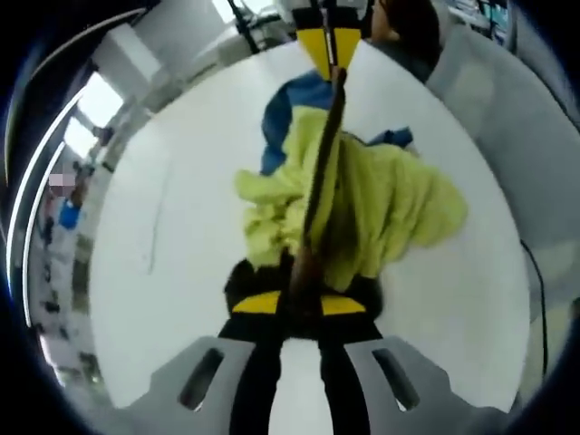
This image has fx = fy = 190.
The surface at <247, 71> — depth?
Looking through the camera, the surface at <247, 71> is about 47.8 centimetres away.
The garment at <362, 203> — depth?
Looking through the camera, the garment at <362, 203> is about 15.3 centimetres away.
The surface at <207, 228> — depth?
Looking through the camera, the surface at <207, 228> is about 26.0 centimetres away.
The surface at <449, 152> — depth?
Looking through the camera, the surface at <449, 152> is about 19.4 centimetres away.
